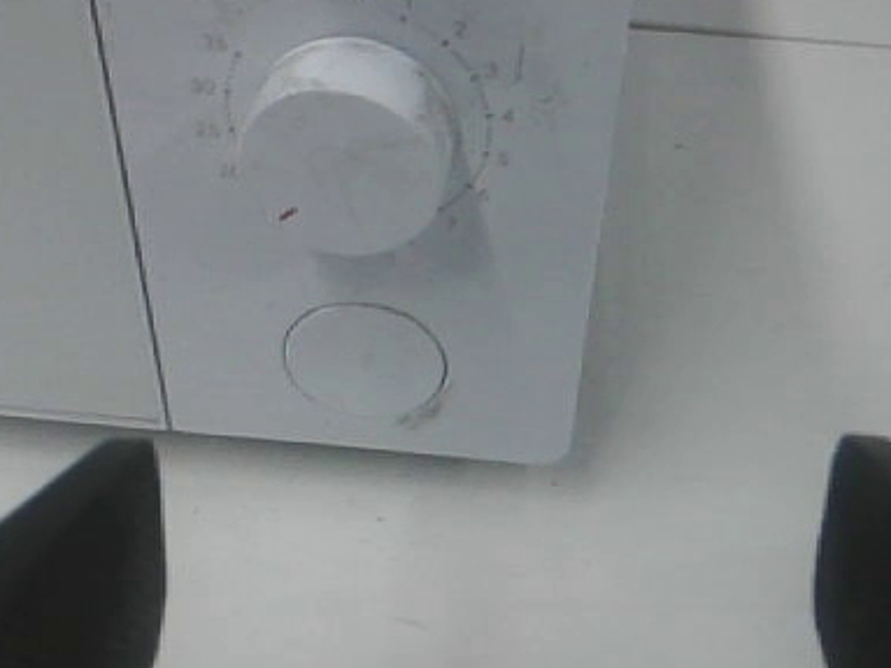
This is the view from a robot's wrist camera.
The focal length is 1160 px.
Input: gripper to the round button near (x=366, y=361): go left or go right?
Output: left
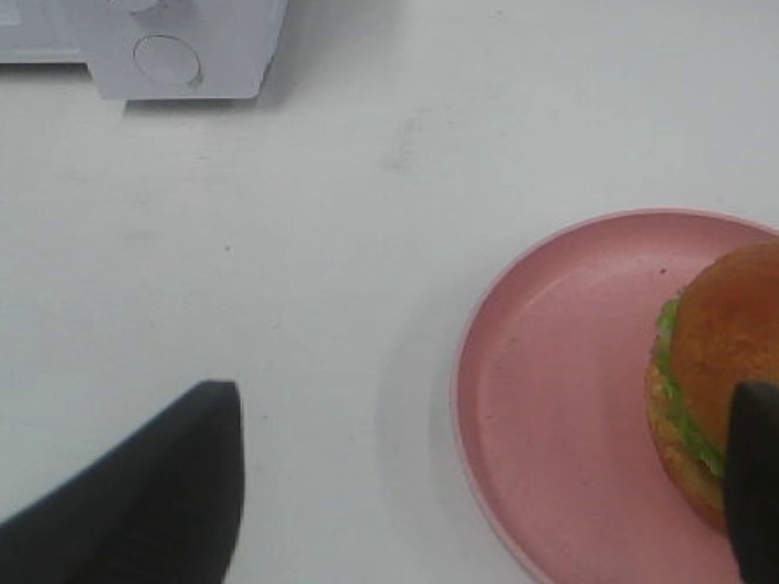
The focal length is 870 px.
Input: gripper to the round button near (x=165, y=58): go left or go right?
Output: left
